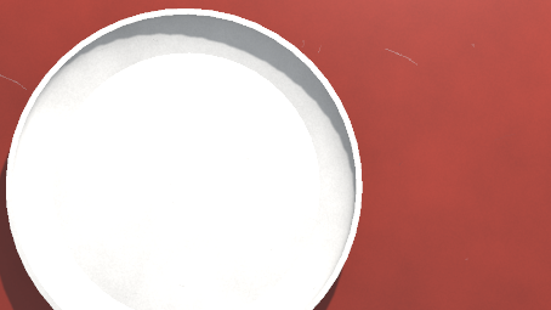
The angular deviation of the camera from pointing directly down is 4 deg.
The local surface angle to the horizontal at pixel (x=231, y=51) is 19 deg.
